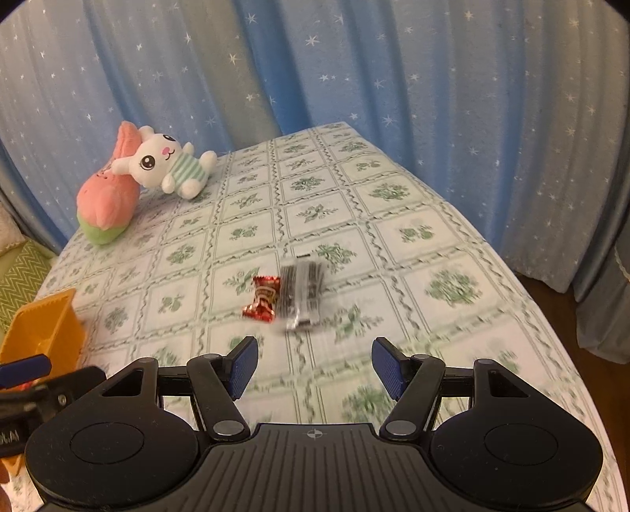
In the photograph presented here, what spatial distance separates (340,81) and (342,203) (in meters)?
0.436

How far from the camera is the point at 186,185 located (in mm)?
486

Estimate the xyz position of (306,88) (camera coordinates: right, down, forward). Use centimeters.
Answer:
(-2.0, -46.4, 63.8)

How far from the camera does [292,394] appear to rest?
8.87 inches

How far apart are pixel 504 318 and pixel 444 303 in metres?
0.060

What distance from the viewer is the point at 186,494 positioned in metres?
0.036

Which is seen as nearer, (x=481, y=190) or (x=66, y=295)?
(x=66, y=295)

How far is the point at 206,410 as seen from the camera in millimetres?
63

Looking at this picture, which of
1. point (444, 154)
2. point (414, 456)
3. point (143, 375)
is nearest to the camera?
point (414, 456)

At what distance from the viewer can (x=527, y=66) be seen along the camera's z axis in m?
0.498

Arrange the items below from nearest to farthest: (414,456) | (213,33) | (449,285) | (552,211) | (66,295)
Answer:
(414,456) < (449,285) < (66,295) < (213,33) < (552,211)

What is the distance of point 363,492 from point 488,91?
79.8 cm

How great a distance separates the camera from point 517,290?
234 millimetres

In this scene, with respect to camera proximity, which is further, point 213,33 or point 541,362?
point 213,33

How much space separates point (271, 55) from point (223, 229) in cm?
49.5

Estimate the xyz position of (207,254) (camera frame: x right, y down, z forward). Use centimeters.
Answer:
(-14.4, -2.5, 37.9)

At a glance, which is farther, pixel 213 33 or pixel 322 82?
pixel 322 82

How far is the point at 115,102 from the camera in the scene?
650 millimetres

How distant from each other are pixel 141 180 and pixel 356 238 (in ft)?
1.329

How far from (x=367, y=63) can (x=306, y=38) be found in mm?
161

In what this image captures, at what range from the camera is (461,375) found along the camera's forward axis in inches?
3.25

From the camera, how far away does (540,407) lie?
53 mm

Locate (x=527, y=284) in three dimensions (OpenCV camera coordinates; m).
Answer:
(0.941, 0.051, 1.053)
